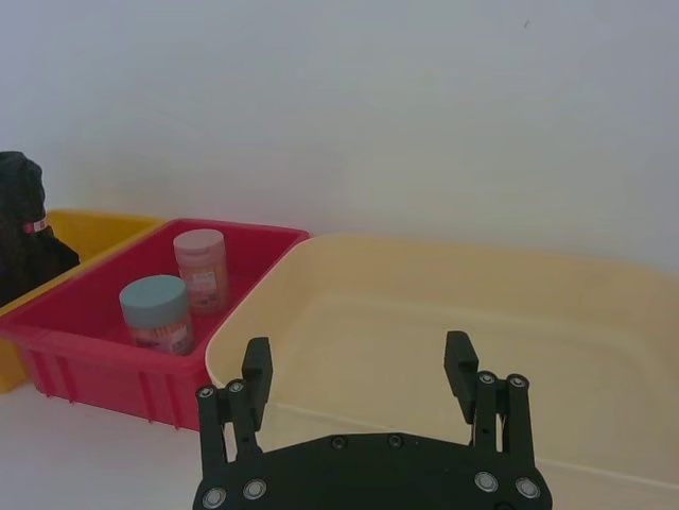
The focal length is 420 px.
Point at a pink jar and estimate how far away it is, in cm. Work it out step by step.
Position in the image: (198, 249)
Edges: (196, 229), (210, 312)
Span in pixels = √((210 − 196)² + (312 − 229)²) = 84 px
True span ≈ 8.7 cm
Distance from the camera = focal length × true span / span in pixels = 420 × 8.7 / 84 = 43.5 cm
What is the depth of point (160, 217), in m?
0.53
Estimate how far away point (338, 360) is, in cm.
38.2
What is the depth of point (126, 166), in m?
0.51
